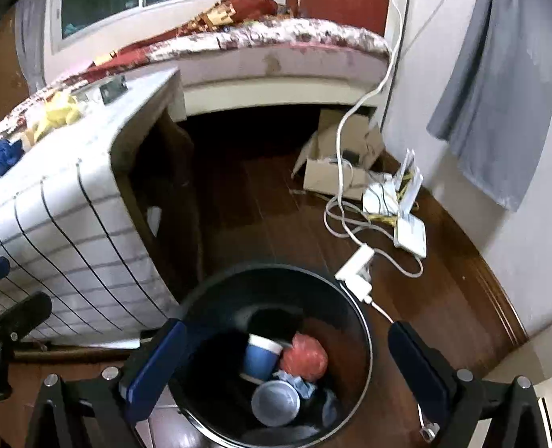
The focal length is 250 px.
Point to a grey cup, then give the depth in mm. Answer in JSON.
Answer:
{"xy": [276, 401], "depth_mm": 337}

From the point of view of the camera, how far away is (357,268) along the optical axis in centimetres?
52.4

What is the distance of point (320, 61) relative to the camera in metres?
0.65

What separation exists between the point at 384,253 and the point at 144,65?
0.87 meters

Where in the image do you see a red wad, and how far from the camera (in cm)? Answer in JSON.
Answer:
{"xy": [306, 359], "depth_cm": 36.9}

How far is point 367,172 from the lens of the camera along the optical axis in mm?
744

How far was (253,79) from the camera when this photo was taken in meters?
0.66

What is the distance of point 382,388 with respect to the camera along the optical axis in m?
0.38

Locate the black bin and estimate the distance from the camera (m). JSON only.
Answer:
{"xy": [348, 307], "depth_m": 0.282}

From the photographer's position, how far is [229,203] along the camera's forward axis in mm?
773

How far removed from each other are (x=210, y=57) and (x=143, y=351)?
28.94 inches

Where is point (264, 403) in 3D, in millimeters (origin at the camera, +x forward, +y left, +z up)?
(336, 23, -302)

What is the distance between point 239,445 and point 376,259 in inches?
22.15

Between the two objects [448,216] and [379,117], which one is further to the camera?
[379,117]

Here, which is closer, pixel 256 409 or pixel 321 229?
pixel 256 409

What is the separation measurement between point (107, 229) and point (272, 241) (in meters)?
0.50

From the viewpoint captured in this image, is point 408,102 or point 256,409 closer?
point 256,409

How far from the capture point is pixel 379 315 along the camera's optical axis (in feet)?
1.65

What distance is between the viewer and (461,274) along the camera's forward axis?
1.895 feet

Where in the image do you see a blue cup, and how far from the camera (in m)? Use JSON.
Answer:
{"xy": [262, 355], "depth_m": 0.395}

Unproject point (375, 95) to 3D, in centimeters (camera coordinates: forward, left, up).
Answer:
(78.6, -36.7, 50.0)
